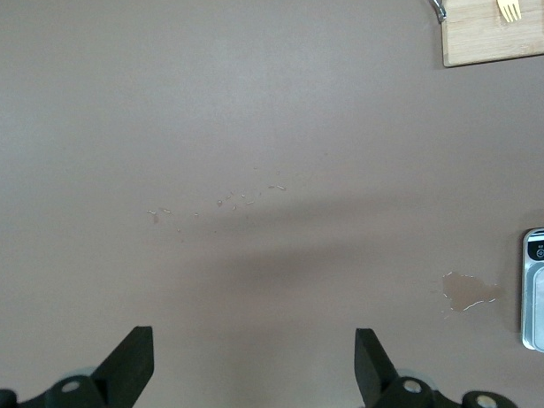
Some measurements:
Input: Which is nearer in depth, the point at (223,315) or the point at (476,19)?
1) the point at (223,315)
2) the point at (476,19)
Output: 2
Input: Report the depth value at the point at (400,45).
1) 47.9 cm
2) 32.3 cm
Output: 1
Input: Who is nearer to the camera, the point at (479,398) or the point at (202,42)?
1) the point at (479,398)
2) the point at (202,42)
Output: 1
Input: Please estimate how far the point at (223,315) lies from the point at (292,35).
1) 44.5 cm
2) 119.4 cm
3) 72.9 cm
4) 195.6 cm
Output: 1
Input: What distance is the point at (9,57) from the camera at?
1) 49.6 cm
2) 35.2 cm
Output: 1
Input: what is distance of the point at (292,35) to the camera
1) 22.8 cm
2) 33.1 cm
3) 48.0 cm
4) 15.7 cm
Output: 3
